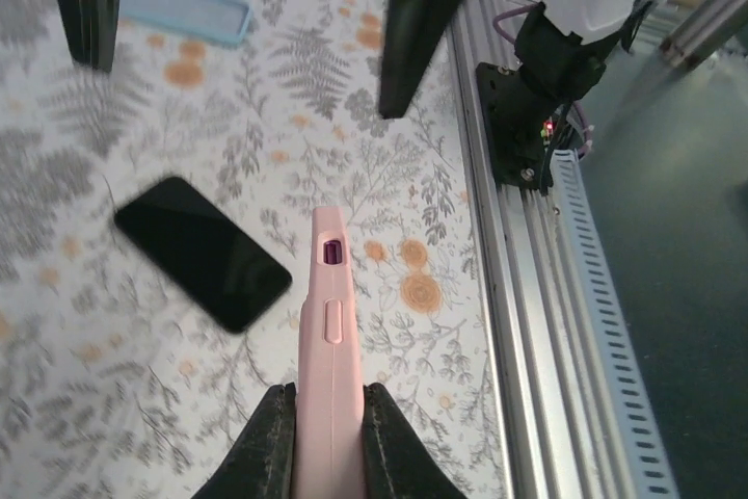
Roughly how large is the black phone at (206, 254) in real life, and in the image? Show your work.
Physical size ≈ 14.4 cm
Endpoints: (141, 194), (266, 309)
Size in the image = √((266 − 141)² + (309 − 194)²) = 170 px
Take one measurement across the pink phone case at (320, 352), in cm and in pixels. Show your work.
Physical size ≈ 1.2 cm
Endpoints: (299, 352), (358, 352)
Size in the image = 358 − 299 = 59 px
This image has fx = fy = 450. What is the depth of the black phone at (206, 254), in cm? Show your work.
Depth = focal length × physical size / size in the image = 450 × 14.4 / 170 = 38.1 cm
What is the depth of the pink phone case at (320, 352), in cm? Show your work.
Depth = focal length × physical size / size in the image = 450 × 1.2 / 59 = 9.2 cm
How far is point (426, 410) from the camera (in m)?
0.351
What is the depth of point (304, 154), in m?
0.454
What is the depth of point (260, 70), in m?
0.500
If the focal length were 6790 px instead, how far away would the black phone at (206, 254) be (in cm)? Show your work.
Depth = focal length × physical size / size in the image = 6790 × 14.4 / 170 = 575.2 cm
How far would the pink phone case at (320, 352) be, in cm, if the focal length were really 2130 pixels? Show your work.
Depth = focal length × physical size / size in the image = 2130 × 1.2 / 59 = 43.3 cm
